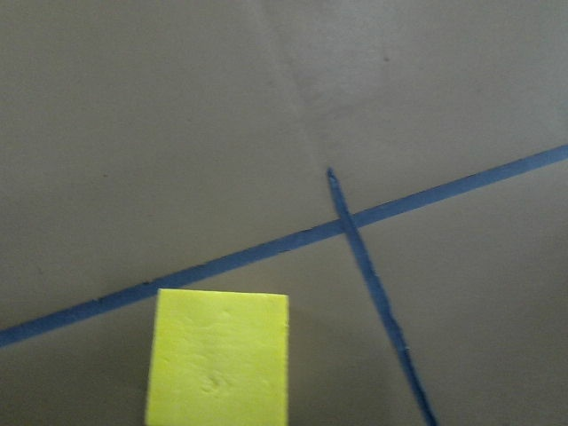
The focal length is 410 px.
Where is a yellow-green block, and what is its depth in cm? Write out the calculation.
Pixel: (200, 335)
Edges: (151, 357), (286, 358)
Span in pixels = sqrt((286 - 151)**2 + (358 - 357)**2) = 135 px
Actual span ~ 6.4 cm
Depth = focal length * actual span / span in pixels = 410 * 6.4 / 135 = 19.4 cm
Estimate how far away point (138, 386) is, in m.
0.242
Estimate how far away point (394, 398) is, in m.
0.250
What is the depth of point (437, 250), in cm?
26.9
